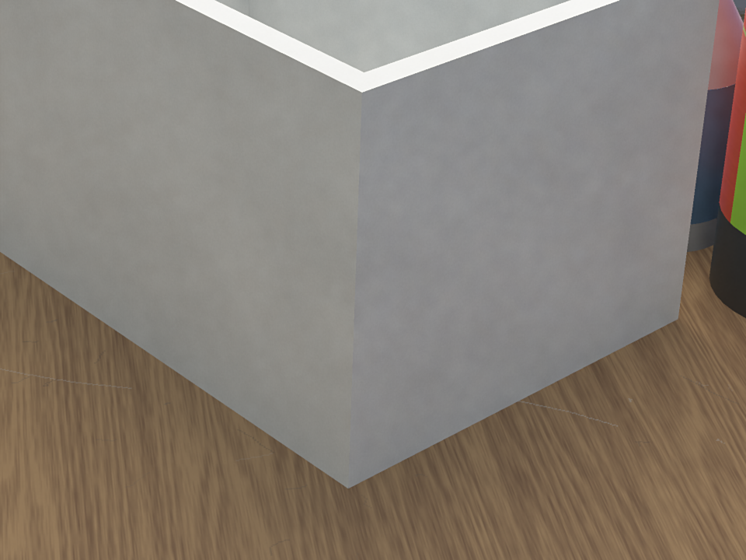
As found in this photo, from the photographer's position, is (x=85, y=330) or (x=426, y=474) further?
(x=85, y=330)

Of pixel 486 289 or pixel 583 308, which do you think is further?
pixel 583 308

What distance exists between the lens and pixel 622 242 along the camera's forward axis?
0.852m

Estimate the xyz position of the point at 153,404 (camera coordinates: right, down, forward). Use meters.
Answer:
(-0.091, 0.051, 0.834)

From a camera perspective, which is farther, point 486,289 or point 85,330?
point 85,330

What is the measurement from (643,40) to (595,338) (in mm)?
137

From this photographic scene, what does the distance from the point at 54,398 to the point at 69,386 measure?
0.035ft

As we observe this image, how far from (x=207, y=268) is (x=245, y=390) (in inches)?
2.06

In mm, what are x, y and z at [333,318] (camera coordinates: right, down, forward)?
(-15, 14, 758)

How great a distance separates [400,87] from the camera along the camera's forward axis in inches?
28.15

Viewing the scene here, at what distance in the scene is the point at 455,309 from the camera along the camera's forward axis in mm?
789

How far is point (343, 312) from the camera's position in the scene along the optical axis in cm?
75.2

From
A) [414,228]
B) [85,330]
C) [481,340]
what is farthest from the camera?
[85,330]

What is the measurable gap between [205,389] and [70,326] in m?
0.079

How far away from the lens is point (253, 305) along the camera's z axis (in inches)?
31.31

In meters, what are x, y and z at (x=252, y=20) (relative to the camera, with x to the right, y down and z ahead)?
(-0.045, -0.097, 0.753)

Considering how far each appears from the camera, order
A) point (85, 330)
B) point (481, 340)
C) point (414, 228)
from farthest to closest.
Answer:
point (85, 330) → point (481, 340) → point (414, 228)

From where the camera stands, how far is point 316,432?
79.1cm

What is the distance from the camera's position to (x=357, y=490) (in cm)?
78.7

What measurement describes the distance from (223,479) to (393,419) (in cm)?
7.1

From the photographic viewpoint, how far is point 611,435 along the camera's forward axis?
0.826 metres

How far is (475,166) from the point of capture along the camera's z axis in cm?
76.2

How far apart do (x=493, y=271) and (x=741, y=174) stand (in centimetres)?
15.2
